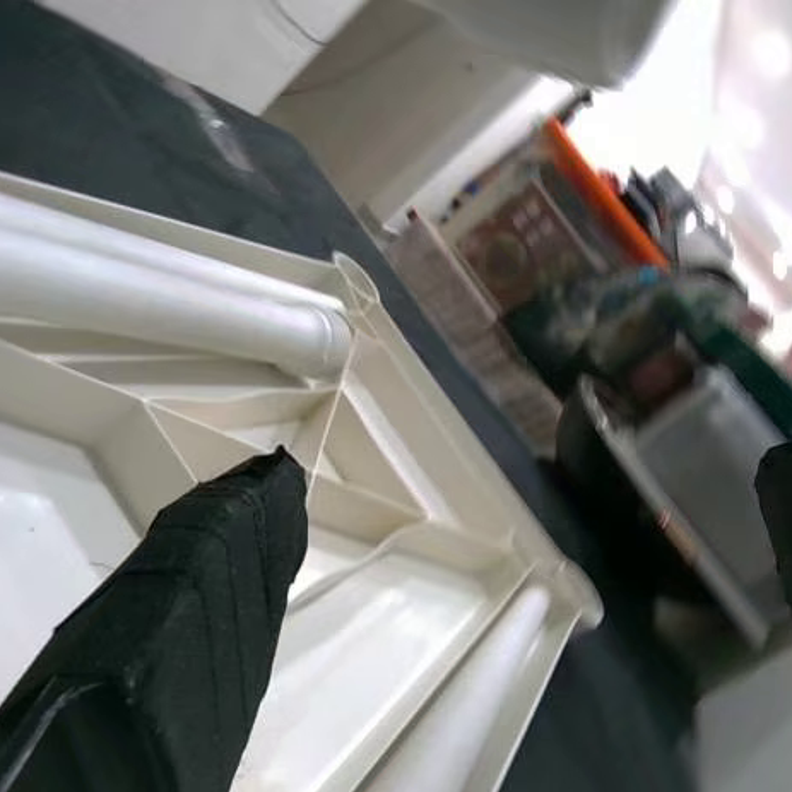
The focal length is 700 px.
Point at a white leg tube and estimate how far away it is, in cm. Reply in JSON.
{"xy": [17, 272], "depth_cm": 24.1}
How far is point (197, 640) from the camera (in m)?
0.069
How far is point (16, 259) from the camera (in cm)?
24.0
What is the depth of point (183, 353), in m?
0.328
